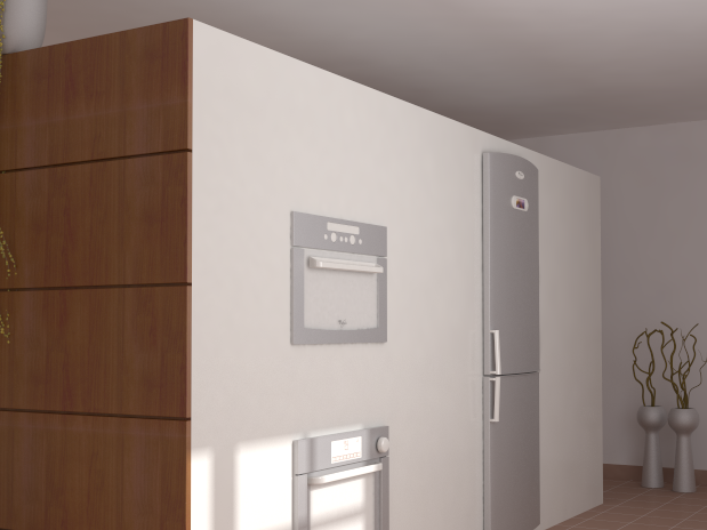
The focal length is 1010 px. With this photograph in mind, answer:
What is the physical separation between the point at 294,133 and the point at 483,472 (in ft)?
6.56

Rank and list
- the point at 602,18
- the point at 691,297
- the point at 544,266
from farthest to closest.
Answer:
the point at 691,297 > the point at 544,266 > the point at 602,18

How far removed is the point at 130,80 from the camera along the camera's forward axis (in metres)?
3.21

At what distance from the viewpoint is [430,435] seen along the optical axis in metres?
4.25

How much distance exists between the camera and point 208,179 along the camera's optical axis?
3.14 metres

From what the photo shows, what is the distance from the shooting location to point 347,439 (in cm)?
369

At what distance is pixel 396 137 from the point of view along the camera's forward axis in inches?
162

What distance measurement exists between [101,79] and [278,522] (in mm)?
1544

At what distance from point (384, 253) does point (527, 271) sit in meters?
1.28

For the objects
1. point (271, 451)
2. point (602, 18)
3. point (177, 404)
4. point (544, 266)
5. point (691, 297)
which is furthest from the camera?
point (691, 297)

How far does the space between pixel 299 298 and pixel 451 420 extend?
1.25 meters

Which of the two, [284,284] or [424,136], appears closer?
[284,284]

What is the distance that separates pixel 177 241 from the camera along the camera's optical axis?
3.08 metres

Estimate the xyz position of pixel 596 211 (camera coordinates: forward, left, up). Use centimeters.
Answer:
(610, -148, 32)

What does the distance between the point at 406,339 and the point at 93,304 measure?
4.45 ft

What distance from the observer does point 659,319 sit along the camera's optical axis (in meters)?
6.95

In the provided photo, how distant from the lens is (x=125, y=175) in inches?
126

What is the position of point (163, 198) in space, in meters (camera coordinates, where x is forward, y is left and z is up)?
(3.11, 0.57, 0.20)

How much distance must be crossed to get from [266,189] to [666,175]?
4384 mm

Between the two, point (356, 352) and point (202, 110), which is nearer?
point (202, 110)

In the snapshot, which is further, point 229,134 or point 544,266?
point 544,266

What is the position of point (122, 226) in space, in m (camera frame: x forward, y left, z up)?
(3.20, 0.71, 0.12)

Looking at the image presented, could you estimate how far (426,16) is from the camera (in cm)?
467
